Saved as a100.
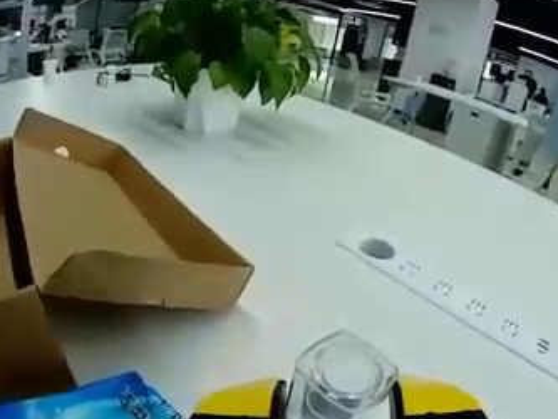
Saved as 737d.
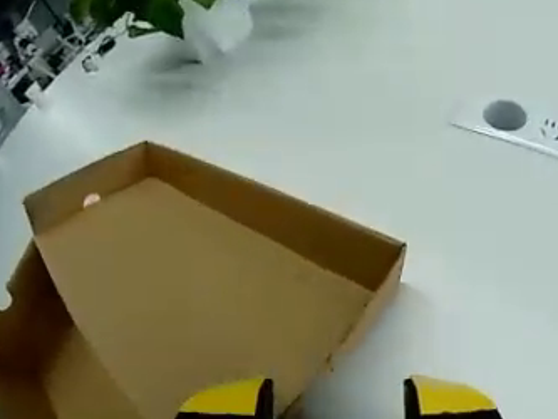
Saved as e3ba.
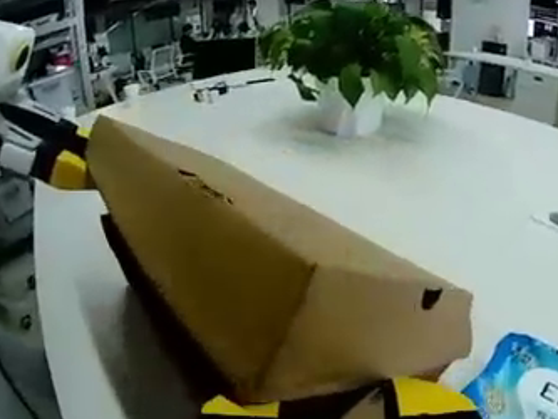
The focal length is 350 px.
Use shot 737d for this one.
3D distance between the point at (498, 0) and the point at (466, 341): 460 mm.
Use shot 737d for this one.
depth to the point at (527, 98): 256 mm.
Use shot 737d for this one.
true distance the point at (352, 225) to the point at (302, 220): 40 mm.
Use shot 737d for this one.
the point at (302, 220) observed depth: 234 mm.
